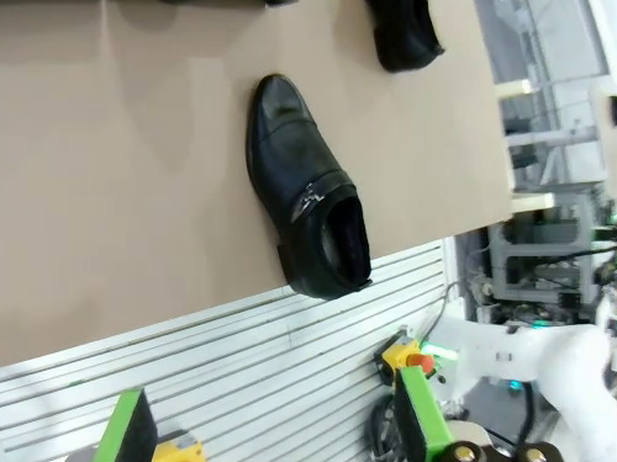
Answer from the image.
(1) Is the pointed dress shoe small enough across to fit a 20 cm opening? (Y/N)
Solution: Y
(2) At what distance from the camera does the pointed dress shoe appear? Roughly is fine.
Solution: 48 cm
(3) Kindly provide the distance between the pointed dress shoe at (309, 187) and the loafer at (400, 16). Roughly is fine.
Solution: 35 cm
